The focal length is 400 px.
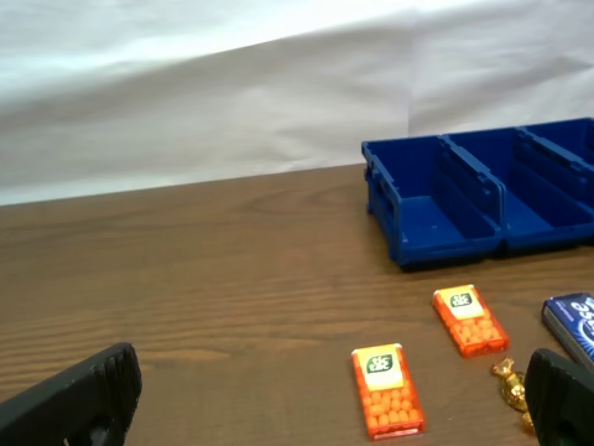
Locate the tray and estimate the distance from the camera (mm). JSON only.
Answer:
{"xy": [444, 253], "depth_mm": 370}

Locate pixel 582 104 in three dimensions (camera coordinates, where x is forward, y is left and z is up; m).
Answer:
(0.603, -0.453, 0.188)

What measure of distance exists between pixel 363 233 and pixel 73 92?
42.8cm

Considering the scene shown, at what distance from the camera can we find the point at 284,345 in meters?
0.329

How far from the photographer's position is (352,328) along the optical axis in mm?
336

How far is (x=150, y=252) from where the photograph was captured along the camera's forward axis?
47.2 cm

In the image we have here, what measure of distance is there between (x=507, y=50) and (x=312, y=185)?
1.115 ft

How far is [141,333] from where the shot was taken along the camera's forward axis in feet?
1.181

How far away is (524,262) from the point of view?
38.1 centimetres

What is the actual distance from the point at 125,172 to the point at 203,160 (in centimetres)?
11.7

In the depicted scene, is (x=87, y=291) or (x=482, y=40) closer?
(x=87, y=291)

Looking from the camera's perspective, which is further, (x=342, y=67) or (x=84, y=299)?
(x=342, y=67)

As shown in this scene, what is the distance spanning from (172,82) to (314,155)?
0.223 m

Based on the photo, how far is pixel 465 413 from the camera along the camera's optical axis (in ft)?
0.847

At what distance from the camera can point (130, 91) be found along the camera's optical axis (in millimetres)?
555

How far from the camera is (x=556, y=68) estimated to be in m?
0.569

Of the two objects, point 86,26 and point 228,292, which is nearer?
point 228,292

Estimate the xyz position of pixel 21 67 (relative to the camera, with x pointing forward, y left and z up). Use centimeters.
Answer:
(53.7, 35.2, 20.0)
